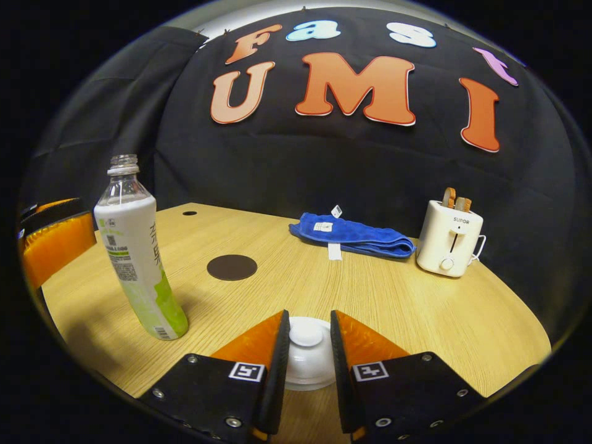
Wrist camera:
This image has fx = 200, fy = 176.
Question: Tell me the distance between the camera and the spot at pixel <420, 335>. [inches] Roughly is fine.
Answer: 6

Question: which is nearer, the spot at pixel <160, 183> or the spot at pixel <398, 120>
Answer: spot at pixel <398, 120>

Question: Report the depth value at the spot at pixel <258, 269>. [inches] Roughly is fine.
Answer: 13

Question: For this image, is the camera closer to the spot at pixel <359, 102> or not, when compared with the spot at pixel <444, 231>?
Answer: No

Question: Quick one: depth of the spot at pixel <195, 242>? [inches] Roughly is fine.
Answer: 16

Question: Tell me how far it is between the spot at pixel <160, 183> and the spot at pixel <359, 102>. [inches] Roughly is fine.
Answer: 39

